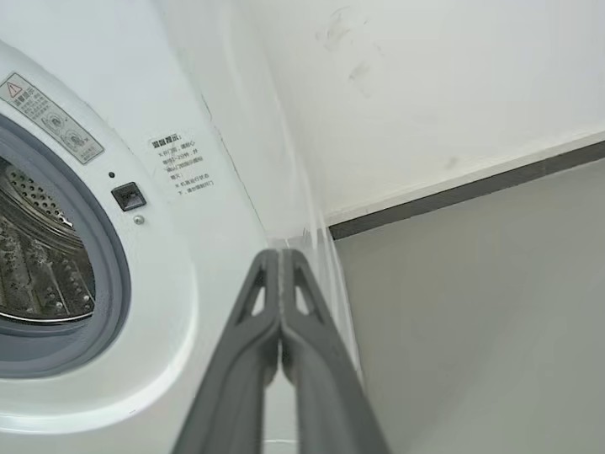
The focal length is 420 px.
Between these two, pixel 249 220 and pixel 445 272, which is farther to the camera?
pixel 445 272

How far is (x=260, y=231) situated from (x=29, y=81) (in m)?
0.206

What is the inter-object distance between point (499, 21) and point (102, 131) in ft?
2.607

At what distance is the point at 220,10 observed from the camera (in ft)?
1.492

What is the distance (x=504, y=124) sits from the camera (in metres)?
0.914

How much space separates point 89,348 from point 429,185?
78.5 centimetres

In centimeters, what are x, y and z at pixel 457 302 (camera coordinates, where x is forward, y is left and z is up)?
(76.1, -27.7, -13.6)

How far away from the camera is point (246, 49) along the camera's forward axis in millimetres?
551

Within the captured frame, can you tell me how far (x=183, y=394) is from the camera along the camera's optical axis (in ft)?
1.449

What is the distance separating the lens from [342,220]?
1.022 metres

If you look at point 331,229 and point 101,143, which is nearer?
point 101,143

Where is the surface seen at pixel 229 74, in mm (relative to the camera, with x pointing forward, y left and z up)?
(394, 70, 145)

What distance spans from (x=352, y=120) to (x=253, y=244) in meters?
0.633

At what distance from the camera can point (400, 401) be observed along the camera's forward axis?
63.8 cm

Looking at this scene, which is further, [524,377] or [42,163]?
[524,377]

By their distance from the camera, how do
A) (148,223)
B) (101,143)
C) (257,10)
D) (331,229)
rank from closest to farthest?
(101,143) < (148,223) < (257,10) < (331,229)

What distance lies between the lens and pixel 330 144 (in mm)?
938

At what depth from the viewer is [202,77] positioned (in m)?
0.300

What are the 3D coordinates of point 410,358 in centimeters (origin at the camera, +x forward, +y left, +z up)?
(69.8, -17.8, -21.9)

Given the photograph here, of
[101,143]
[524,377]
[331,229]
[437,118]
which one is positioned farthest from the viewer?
[331,229]

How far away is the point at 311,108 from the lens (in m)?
0.895

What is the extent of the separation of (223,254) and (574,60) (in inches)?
33.87

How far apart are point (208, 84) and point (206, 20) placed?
0.337 ft
